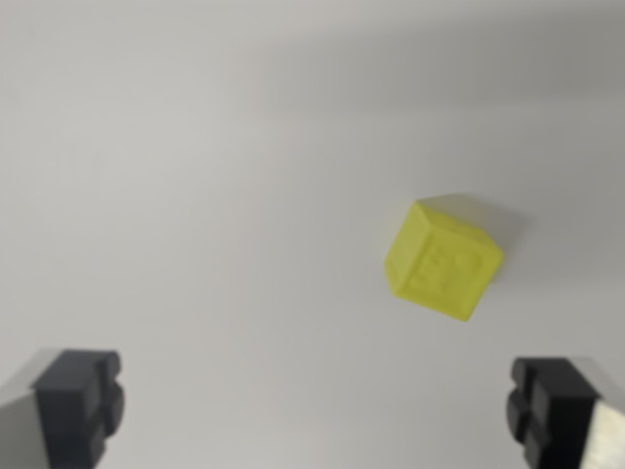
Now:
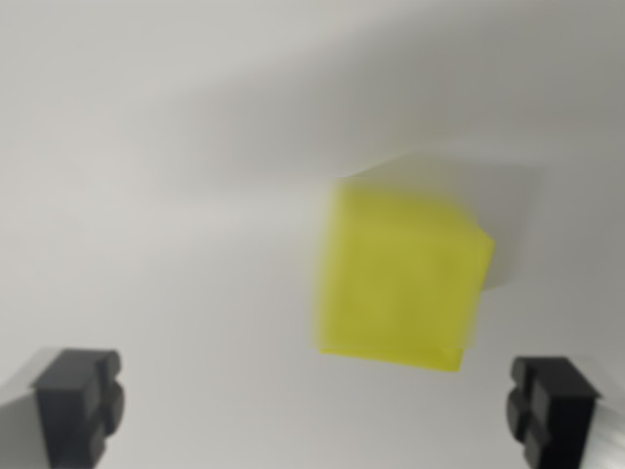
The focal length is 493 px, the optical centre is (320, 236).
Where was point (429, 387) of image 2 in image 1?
[435, 338]
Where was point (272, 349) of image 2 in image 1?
[346, 294]
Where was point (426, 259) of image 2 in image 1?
[466, 257]
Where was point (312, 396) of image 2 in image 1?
[362, 329]
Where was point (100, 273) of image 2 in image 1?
[254, 224]
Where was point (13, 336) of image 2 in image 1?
[185, 252]
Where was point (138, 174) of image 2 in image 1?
[297, 170]
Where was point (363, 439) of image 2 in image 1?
[386, 363]
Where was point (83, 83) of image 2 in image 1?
[281, 110]
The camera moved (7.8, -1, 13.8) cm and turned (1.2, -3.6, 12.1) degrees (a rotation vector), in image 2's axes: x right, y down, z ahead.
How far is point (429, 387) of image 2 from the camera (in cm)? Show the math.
In image 1: (435, 338)
Lens distortion: small
Without the rotation = (435, 338) rotated by (-1.2, 3.6, -12.1) degrees = (489, 320)
Shift in y = 320 - 387 = -67 px
Pixels from centre = 320 - 236 = 84 px
Depth = (focal length × move down - pixels from centre × move ahead) / shift = (493 × (-1) - 84 × 13.8) / (-67) = (-493 - 1159.2) / (-67) = -1652.2 / (-67) = 24.7 cm
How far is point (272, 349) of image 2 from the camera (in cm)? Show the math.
In image 1: (346, 294)
Lens distortion: small
Without the rotation = (346, 294) rotated by (-1.2, 3.6, -12.1) degrees = (390, 295)
Shift in x = 390 - 272 = 118 px
Pixels from centre = 390 - 320 = 70 px
Depth = (focal length × move right - pixels from centre × move ahead) / shift = (493 × 7.8 - 70 × 13.8) / 118 = (3845.4 - 966) / 118 = 2879.4 / 118 = 24.4 cm
